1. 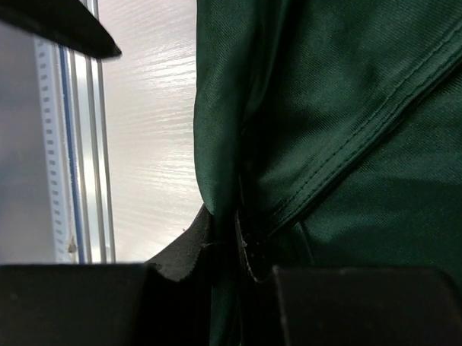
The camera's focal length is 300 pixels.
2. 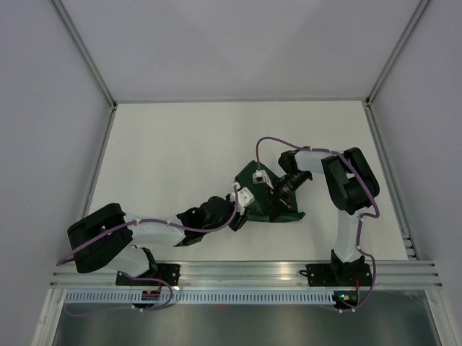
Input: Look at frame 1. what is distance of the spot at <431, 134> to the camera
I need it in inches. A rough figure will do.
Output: around 4 in
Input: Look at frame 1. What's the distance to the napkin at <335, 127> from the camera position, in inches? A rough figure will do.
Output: around 5 in
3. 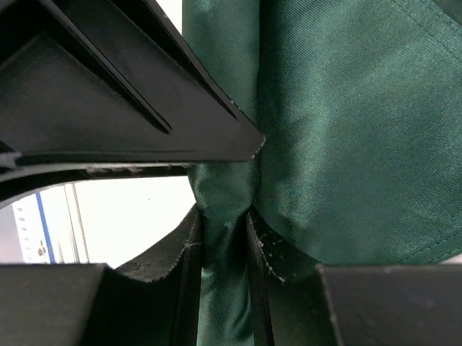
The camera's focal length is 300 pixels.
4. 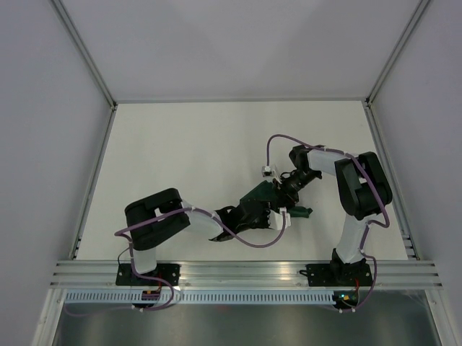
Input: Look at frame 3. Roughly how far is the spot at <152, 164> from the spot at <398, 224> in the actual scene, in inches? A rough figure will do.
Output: around 4 in
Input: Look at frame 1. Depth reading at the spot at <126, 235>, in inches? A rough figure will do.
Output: around 9 in
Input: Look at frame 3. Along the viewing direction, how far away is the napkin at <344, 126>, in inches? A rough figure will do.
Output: around 5 in
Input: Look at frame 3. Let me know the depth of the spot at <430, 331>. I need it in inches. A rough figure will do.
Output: around 1 in
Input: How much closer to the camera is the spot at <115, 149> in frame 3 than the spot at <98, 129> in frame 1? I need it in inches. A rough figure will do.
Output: 6 in
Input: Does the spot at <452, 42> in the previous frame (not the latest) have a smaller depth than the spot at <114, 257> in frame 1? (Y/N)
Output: Y
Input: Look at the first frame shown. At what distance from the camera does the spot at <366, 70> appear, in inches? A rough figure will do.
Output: around 4 in
